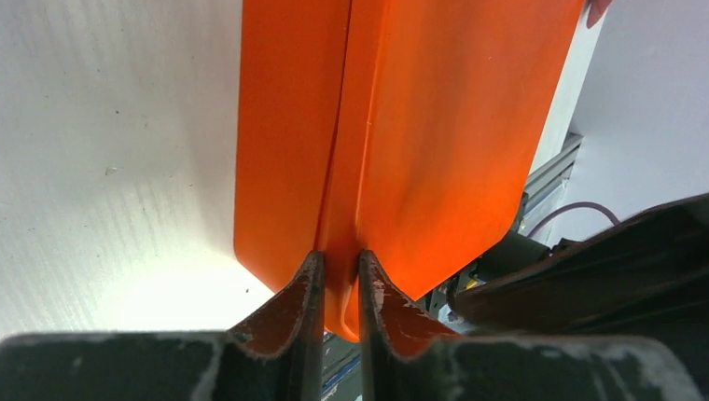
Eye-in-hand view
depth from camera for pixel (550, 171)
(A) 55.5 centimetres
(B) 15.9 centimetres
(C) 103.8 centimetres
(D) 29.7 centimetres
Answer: A
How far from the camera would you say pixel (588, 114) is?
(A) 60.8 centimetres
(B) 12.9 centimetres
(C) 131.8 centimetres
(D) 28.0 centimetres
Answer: A
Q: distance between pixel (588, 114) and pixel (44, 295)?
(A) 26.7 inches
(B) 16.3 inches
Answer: A
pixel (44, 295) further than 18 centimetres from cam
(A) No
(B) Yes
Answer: A
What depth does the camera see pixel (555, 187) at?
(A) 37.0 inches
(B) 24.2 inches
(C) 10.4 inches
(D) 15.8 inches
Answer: B
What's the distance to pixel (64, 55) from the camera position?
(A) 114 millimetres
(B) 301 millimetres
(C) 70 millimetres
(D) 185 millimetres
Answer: A
